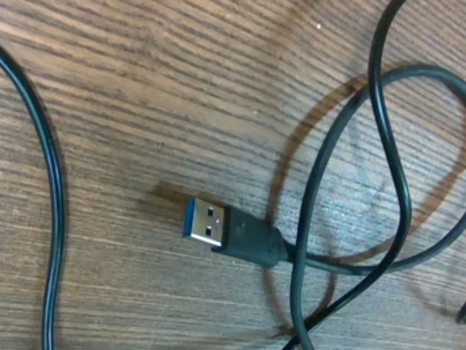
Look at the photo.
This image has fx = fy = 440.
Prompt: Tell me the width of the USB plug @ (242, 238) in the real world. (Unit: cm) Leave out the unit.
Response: 1.4

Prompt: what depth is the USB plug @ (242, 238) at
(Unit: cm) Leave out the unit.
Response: 14.0

